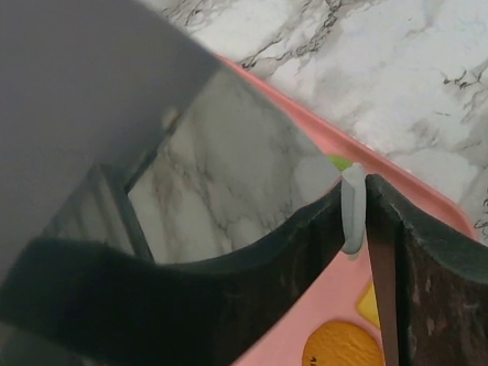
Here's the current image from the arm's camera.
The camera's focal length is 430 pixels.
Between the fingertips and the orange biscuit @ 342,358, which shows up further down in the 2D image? The orange biscuit @ 342,358.
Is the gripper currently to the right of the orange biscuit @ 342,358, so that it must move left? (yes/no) No.
